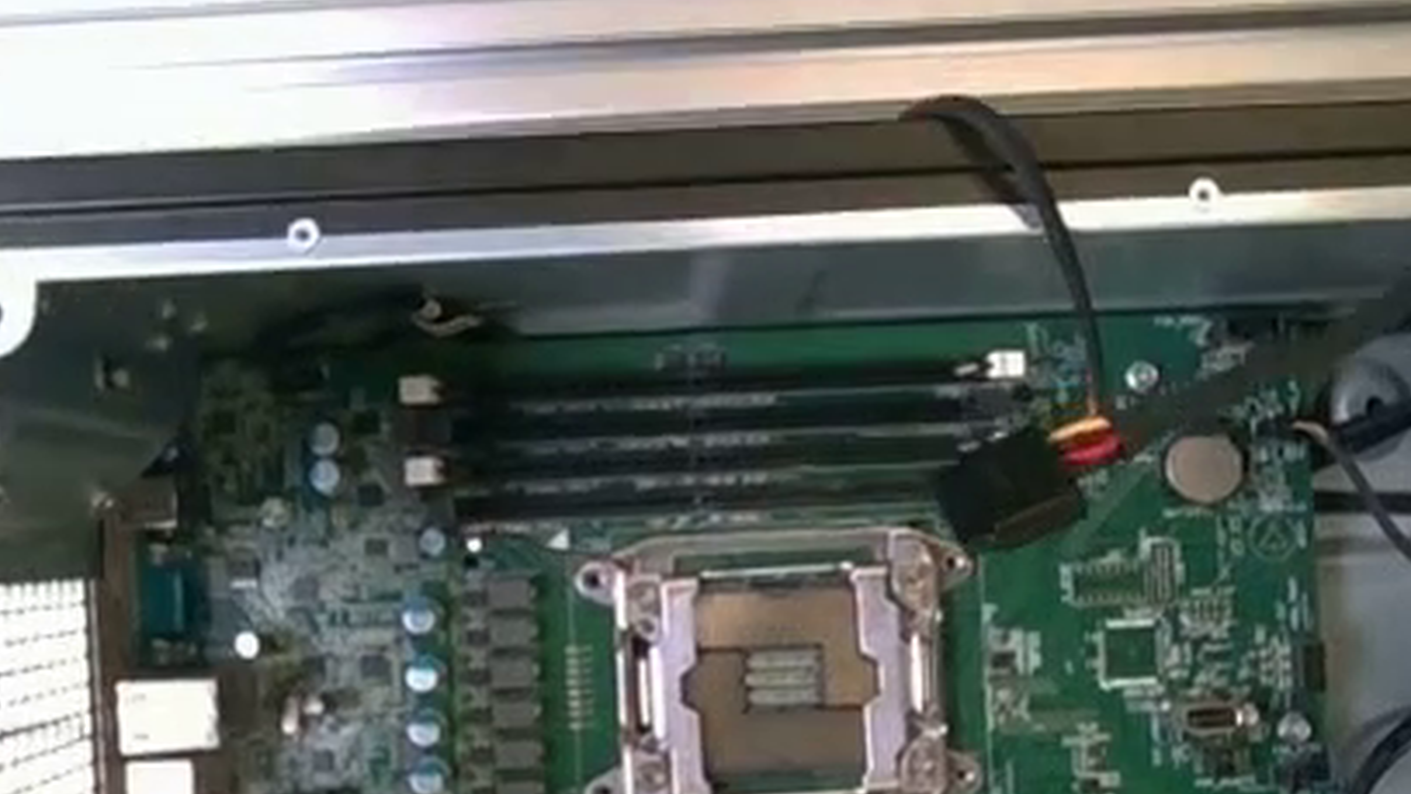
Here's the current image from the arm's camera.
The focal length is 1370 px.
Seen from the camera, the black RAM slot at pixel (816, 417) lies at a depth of 14.1 inches.
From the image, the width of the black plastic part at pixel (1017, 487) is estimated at 0.8 inches.
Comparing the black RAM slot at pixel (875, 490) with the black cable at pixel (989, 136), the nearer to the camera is the black cable.
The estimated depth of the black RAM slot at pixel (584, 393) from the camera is 14.1 inches.
